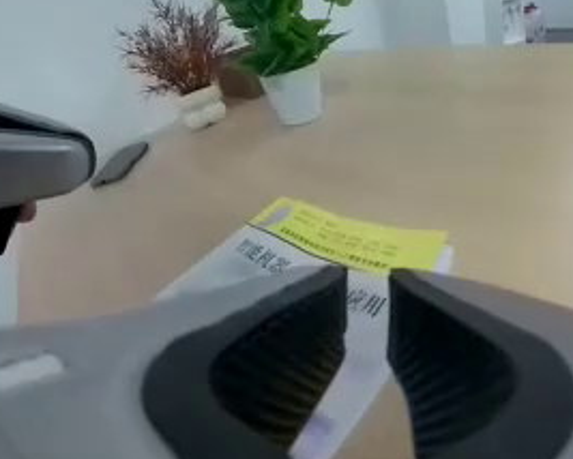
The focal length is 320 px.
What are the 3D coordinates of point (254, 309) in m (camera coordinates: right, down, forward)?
(-0.008, 0.021, 0.089)

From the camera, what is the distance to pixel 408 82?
548mm

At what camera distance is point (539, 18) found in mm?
2000

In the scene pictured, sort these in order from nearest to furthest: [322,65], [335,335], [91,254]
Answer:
1. [335,335]
2. [91,254]
3. [322,65]

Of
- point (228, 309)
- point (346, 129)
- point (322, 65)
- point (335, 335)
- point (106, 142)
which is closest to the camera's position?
point (228, 309)

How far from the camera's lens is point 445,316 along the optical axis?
83 mm

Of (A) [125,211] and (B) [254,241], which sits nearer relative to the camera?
(B) [254,241]

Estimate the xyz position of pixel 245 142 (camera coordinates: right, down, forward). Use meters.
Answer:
(-0.073, -0.143, 0.548)

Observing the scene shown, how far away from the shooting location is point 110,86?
70.3cm

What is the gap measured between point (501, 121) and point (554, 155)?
0.105 meters

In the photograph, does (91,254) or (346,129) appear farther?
(346,129)

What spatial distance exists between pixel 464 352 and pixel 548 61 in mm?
658

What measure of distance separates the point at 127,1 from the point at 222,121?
38.7 centimetres

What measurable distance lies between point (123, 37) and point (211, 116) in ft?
1.031

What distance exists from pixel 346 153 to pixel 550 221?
0.257m

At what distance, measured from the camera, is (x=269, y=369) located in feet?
0.283

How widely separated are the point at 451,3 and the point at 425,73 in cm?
90.6

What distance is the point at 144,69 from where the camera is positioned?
59.7cm

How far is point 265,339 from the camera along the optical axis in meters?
0.084

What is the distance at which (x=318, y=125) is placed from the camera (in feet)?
1.665

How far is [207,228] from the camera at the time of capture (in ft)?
1.241

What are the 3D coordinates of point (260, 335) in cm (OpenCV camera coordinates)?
(-0.6, 2.5, 8.2)

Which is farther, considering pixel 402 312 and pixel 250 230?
pixel 250 230
